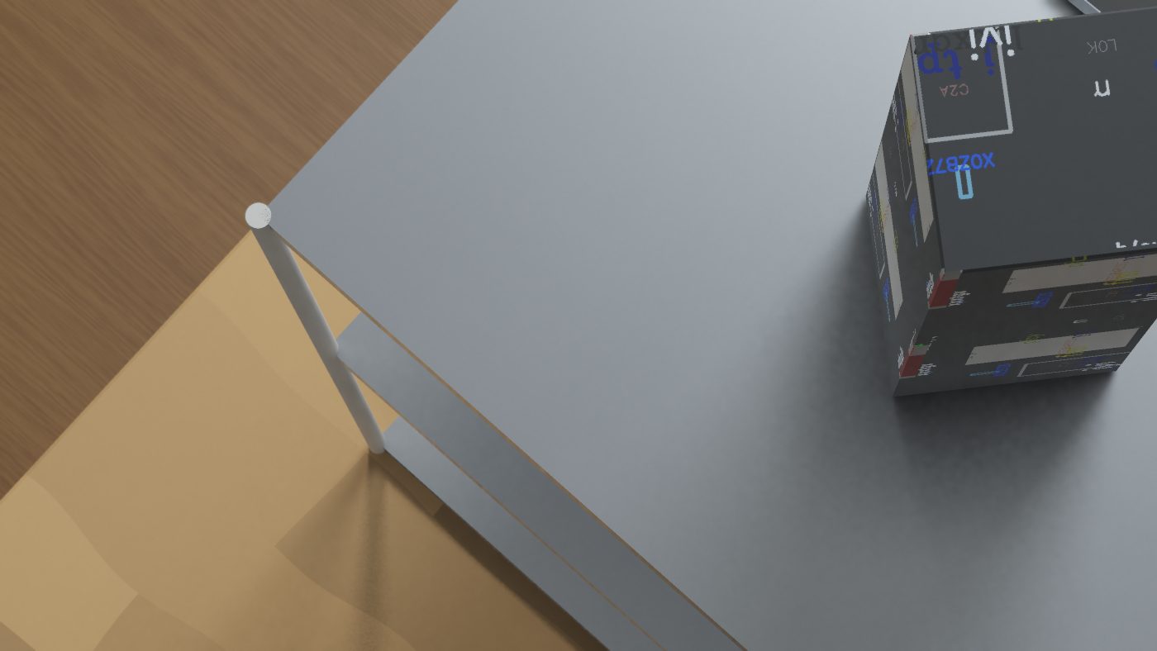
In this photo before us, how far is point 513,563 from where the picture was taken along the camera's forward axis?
158.1 centimetres

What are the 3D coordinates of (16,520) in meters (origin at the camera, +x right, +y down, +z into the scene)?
(-0.258, 0.090, 1.602)

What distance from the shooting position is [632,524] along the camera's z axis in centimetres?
109.7

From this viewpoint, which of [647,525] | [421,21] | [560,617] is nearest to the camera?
[647,525]

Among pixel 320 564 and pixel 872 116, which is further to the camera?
pixel 320 564

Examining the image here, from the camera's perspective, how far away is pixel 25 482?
1605mm

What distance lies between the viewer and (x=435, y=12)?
2.495 m

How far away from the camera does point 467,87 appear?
44.25 inches

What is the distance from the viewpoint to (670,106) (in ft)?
3.679

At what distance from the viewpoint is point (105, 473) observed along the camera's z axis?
5.267 ft

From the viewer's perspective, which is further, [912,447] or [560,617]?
[560,617]

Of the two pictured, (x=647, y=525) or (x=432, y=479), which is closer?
(x=647, y=525)

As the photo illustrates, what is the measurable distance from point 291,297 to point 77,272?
4.130 ft

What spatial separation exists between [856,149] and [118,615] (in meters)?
0.593

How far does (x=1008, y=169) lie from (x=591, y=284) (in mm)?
227

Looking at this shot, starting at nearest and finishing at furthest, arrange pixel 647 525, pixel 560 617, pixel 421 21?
pixel 647 525, pixel 560 617, pixel 421 21

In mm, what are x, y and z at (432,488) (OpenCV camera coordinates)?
(-66, 74, 1588)

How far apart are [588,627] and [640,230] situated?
0.491m

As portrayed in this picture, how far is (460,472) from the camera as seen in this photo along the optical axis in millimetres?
1589

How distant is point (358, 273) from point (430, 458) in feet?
1.586

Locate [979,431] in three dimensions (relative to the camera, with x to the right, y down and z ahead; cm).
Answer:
(12.6, 3.3, 110.0)

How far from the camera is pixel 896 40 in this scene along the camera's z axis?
44.24 inches

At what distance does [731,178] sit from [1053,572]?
0.161m
